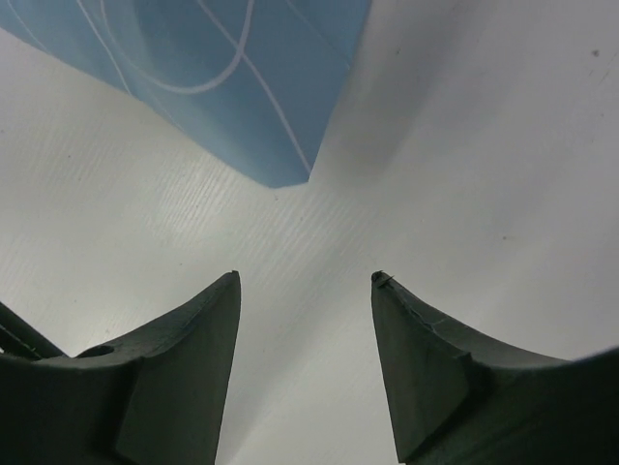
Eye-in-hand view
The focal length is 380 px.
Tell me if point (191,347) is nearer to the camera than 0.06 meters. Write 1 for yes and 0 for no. 0
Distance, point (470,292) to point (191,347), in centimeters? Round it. About 24 centimeters.
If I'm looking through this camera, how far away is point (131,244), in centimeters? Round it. Maybe 33 centimeters.
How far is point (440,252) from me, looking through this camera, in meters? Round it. Its depth is about 0.28 meters.
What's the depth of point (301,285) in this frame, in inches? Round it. 12 inches, roughly.
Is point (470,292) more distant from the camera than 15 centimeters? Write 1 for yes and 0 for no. 1
